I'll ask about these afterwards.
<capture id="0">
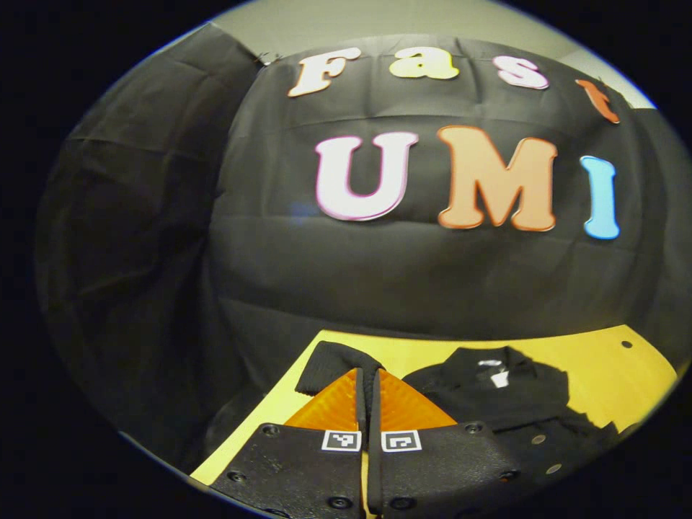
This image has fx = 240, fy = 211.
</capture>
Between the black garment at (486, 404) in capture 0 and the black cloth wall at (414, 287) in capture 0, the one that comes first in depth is the black garment.
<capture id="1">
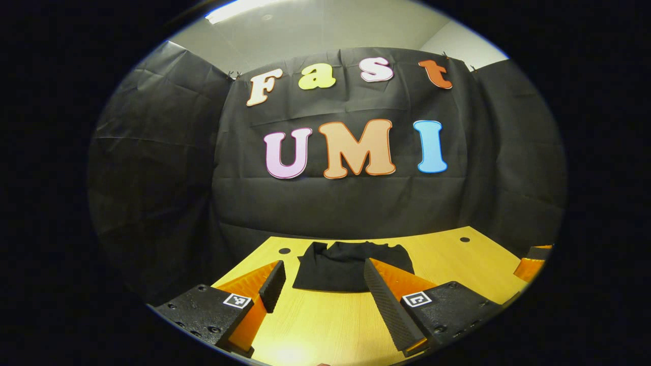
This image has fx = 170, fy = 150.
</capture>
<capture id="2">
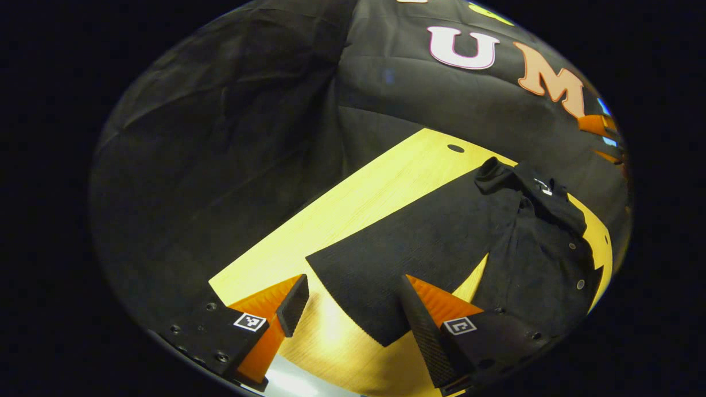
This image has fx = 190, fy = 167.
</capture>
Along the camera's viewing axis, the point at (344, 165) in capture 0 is 603 millimeters out.
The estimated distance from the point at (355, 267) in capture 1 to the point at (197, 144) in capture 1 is 1093 millimeters.
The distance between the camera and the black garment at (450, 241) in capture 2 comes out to 181 millimeters.
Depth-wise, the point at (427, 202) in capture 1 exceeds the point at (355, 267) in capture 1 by 219 millimeters.
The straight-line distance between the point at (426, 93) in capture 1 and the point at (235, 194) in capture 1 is 1228 millimeters.
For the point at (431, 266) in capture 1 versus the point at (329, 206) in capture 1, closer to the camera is the point at (431, 266) in capture 1.
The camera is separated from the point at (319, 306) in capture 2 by 131 millimeters.
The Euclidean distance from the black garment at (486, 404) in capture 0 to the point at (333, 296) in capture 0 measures 486 millimeters.
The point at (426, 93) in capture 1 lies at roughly 552 millimeters from the camera.
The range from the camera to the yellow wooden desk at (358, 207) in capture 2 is 233 millimeters.
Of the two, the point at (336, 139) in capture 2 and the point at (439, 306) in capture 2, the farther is the point at (336, 139) in capture 2.
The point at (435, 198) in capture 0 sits 508 millimeters from the camera.
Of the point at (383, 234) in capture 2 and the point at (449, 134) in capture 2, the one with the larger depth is the point at (449, 134) in capture 2.
